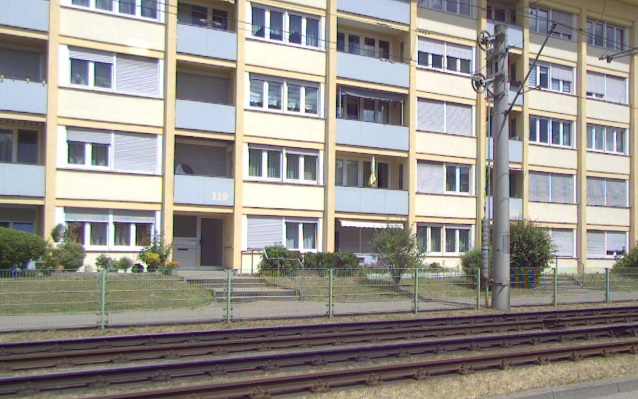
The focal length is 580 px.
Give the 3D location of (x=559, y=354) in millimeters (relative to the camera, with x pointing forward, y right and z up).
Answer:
(8722, 3769, -2321)

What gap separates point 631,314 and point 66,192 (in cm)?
1766

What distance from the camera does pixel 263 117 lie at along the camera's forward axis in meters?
22.7

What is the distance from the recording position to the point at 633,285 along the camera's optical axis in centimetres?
2276

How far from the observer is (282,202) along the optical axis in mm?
22690

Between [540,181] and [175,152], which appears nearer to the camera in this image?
[175,152]

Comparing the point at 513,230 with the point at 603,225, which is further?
the point at 603,225

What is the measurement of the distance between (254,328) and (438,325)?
3693 millimetres

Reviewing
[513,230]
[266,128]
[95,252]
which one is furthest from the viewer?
[266,128]

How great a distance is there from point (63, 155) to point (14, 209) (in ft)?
7.94

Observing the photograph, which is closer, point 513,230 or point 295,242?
point 513,230

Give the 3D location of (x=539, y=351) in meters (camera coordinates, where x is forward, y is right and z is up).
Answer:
(8.55, 3.39, -2.24)

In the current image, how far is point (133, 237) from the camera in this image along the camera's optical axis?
68.7 ft

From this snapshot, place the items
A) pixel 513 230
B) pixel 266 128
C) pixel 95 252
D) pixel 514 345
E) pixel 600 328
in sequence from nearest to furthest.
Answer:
pixel 514 345
pixel 600 328
pixel 95 252
pixel 513 230
pixel 266 128

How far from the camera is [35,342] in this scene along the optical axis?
9638 millimetres

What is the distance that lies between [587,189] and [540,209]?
349cm

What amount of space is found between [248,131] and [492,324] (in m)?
13.2

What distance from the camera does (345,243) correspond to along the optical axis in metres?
24.6

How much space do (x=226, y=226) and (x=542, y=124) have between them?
18.6 meters

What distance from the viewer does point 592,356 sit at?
323 inches

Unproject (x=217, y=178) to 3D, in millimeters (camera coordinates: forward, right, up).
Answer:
(21596, -3714, 729)

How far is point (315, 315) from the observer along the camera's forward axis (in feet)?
43.3

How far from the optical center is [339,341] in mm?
10016
